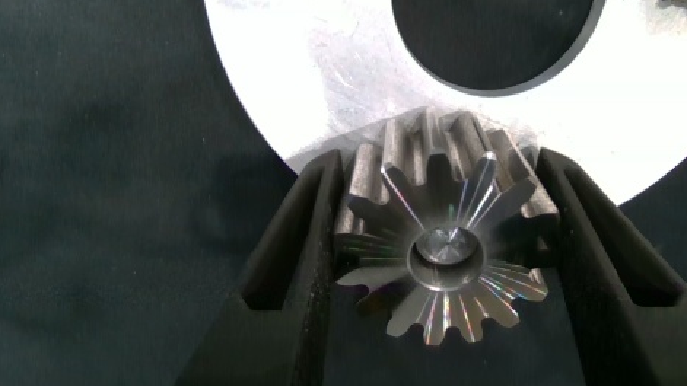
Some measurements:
The picture puts the round white plate at pixel (286, 57) at a depth of 11.5 centimeters.
The range from the camera to the larger gear at pixel (439, 257) is 10.2 centimeters.
The direct distance between the round white plate at pixel (286, 57) and the larger gear at pixel (439, 257) works out to 5.9 centimeters.
The z-distance from the camera to the point at (161, 209) is 14.7 centimeters.
The camera depth at the point at (210, 182) is 14.3 centimeters.
